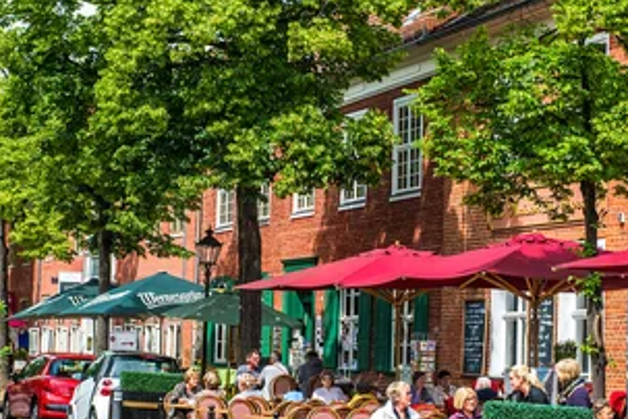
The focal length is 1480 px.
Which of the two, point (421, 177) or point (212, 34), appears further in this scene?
point (421, 177)

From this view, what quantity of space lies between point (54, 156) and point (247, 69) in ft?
23.2

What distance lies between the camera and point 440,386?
21.7m

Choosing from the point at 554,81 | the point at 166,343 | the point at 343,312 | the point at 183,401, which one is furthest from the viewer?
the point at 166,343

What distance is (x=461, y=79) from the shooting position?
18565 millimetres

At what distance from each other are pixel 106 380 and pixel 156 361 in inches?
76.2

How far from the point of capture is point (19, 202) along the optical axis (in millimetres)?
35031

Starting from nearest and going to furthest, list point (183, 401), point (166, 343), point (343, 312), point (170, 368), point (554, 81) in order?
point (554, 81) < point (183, 401) < point (170, 368) < point (343, 312) < point (166, 343)

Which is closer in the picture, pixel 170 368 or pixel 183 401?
pixel 183 401

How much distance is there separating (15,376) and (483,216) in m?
11.5

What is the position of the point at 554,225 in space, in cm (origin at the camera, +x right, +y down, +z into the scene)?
(408, 26, 2500)

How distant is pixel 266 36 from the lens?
25.8 meters

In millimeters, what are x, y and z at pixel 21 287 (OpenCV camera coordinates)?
(-11794, 3137, 59566)

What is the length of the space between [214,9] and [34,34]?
5.60 m

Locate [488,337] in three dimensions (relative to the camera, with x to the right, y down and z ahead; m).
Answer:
(3.19, 2.33, 26.99)

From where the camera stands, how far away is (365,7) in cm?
2506

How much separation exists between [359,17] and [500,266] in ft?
30.8

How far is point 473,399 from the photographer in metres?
14.6

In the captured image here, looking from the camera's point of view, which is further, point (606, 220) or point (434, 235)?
point (434, 235)

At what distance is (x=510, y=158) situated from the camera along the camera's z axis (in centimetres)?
1831

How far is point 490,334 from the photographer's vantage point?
1063 inches

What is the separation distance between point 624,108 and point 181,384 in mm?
8065

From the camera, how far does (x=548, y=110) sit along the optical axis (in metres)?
17.7
